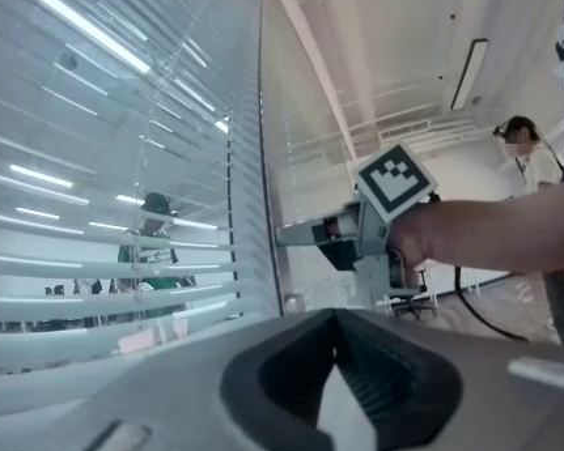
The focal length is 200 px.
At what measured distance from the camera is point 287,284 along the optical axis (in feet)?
0.936

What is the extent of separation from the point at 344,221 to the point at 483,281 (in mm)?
3996

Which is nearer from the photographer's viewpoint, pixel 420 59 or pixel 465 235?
pixel 465 235

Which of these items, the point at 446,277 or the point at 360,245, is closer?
the point at 360,245

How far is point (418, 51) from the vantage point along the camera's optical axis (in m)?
1.535

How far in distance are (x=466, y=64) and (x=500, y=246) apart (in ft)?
8.281

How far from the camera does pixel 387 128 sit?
278.2 cm

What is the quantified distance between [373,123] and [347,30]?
1762 millimetres

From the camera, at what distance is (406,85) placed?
2.093m

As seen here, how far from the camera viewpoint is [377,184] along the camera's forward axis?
0.553 ft

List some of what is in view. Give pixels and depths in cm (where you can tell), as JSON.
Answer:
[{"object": "window blinds", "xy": [55, 92]}, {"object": "upright frame post", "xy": [267, 141], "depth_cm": 33.1}]

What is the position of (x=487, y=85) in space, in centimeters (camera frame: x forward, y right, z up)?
(151.2, 294.0, 208.2)

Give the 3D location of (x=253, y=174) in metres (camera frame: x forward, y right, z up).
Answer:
(0.291, -0.044, 0.075)

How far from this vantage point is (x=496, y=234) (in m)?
0.126

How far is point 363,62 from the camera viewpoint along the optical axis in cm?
185.2

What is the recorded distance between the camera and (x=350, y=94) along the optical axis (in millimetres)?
2412

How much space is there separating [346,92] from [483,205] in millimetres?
3010

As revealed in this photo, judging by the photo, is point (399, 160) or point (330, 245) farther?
point (330, 245)
